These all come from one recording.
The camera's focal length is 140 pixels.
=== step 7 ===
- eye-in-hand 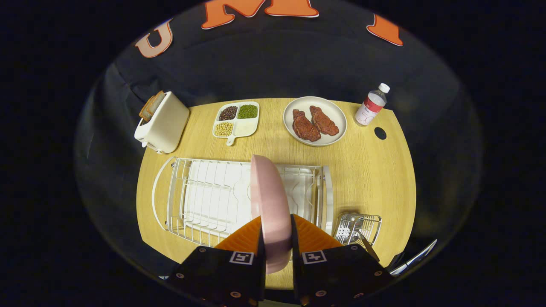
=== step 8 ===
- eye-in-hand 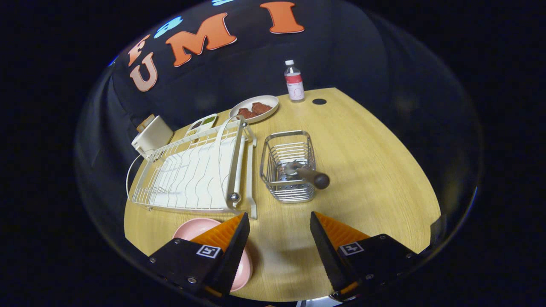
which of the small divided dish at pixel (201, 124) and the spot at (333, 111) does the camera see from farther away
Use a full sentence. Of the two, the small divided dish at pixel (201, 124) and the spot at (333, 111), the farther is the small divided dish at pixel (201, 124).
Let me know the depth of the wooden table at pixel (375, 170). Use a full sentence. The camera sees the wooden table at pixel (375, 170) at a depth of 225 millimeters.
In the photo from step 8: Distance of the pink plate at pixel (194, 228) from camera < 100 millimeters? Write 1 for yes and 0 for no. 0
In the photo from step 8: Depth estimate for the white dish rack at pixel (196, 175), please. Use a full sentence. Relative to the camera, the white dish rack at pixel (196, 175) sits at a depth of 326 millimeters.
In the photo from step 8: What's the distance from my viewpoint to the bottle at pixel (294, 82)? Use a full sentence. From the lens, the bottle at pixel (294, 82) is about 408 millimeters away.
